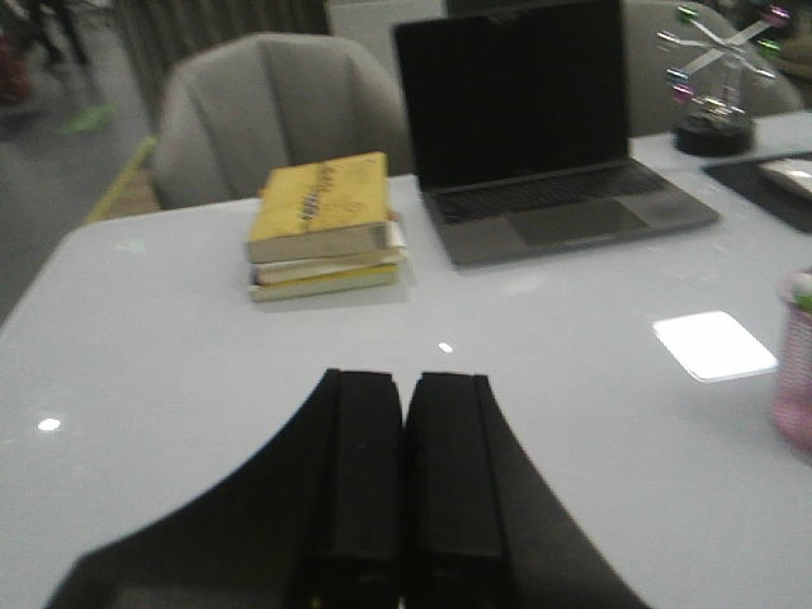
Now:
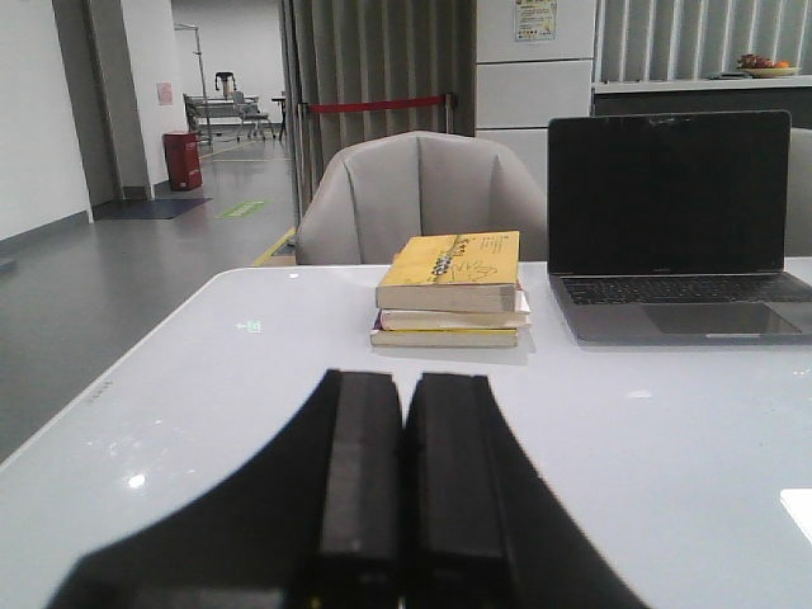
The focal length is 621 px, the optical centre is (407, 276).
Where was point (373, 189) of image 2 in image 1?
[227, 109]
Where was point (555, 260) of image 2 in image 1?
[422, 175]
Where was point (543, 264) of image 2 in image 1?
[412, 178]
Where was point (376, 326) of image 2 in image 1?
[253, 282]
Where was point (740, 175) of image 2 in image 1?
[588, 69]
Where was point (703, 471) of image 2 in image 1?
[569, 389]
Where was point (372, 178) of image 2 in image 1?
[223, 96]
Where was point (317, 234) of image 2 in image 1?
[174, 167]
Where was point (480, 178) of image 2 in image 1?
[336, 83]
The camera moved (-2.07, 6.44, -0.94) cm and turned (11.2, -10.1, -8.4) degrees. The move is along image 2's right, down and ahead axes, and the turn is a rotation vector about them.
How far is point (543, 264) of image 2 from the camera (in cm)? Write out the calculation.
Same point in image 1: (412, 178)
Lens distortion: small
With the camera's turn undone = (412, 178) rotated by (-11.2, 10.1, 8.4) degrees = (528, 309)
Shift in y = 309 − 264 = 45 px
Pixels from centre = 309 − 276 = 33 px
Depth = (focal length × move down − pixels from centre × move ahead) ÷ shift = (621 × 6.44 − 33 × (-0.94)) ÷ 45 = (3999.24 − (-31.02)) ÷ 45 = 4030.26 ÷ 45 = 89.6 cm
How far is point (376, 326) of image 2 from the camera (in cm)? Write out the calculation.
Same point in image 1: (253, 282)
Lens distortion: small
With the camera's turn undone = (253, 282) rotated by (-11.2, 10.1, 8.4) degrees = (356, 389)
Shift in y = 389 − 326 = 63 px
Pixels from centre = 389 − 276 = 113 px
Depth = (focal length × move down − pixels from centre × move ahead) ÷ shift = (621 × 6.44 − 113 × (-0.94)) ÷ 63 = (3999.24 − (-106.22)) ÷ 63 = 4105.46 ÷ 63 = 65.2 cm
